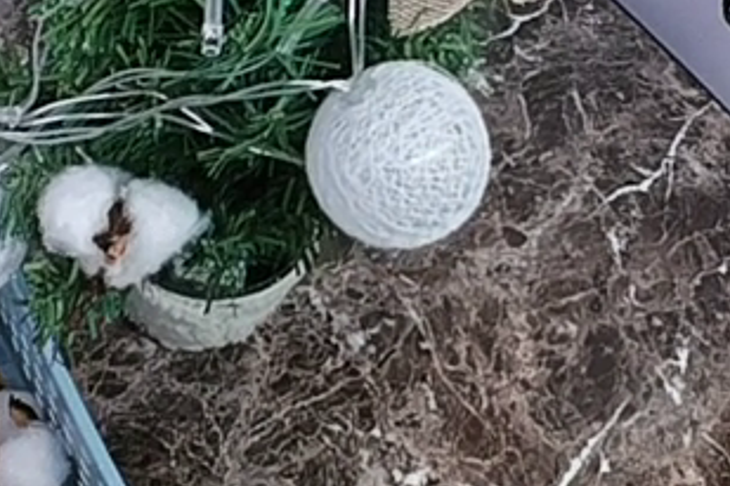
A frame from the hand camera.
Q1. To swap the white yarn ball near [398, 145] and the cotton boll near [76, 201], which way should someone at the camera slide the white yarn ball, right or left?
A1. Left.

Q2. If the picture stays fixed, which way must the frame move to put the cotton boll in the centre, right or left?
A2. Left.

